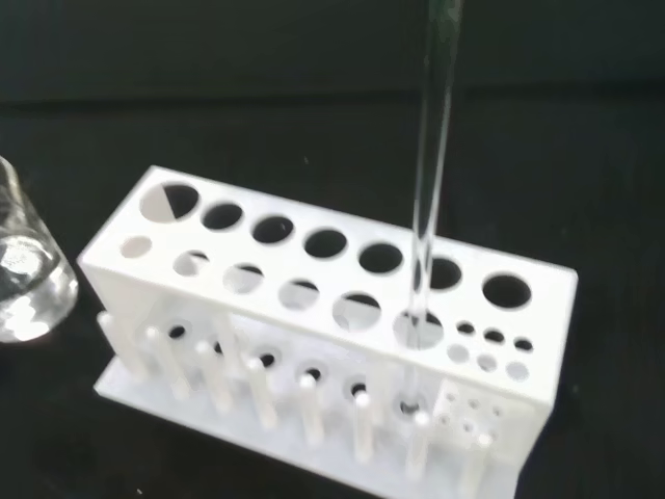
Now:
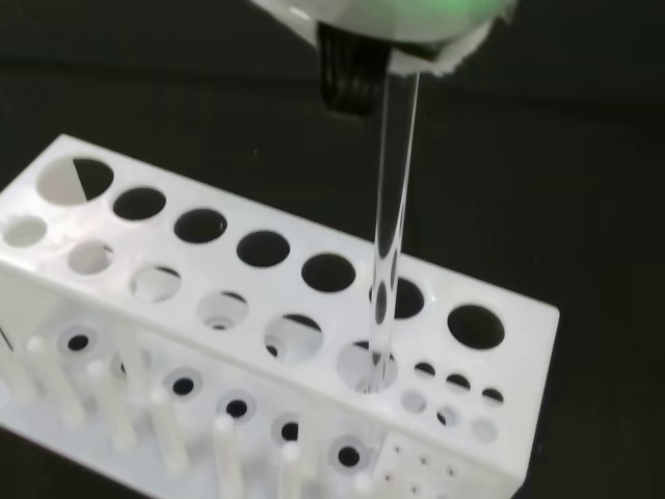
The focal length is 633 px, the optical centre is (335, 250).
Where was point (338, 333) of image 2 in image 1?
[392, 305]
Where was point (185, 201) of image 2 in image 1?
[259, 211]
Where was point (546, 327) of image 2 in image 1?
[566, 287]
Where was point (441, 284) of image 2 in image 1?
[472, 258]
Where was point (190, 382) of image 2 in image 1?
[272, 357]
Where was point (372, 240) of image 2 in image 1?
[411, 227]
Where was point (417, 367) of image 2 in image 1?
[459, 327]
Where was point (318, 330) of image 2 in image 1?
[375, 305]
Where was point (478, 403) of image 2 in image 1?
[511, 351]
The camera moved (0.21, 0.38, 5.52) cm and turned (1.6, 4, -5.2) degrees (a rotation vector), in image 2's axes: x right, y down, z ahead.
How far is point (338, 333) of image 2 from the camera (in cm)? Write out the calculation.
Match in image 1: (392, 305)
Lens distortion: small
With the camera's turn undone = (392, 305) rotated by (-1.6, -4, 5.2) degrees = (342, 326)
Disparity in y = 326 - 333 = -7 px, too small to triangulate
Depth ~ 23.0 cm
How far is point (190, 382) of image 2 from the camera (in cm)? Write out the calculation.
Match in image 1: (272, 357)
Lens distortion: small
With the camera's turn undone = (272, 357) rotated by (-1.6, -4, 5.2) degrees = (216, 368)
Disparity in x = 216 - 190 = 26 px
Pixels from centre = 216 - 335 = -119 px
Depth = (focal length * move right - pixels from centre * move ahead) / disparity = (633 * 0.21 - (-119) * 5.52) / 26 = (132.93 - (-656.88)) / 26 = 789.81 / 26 = 30.4 cm
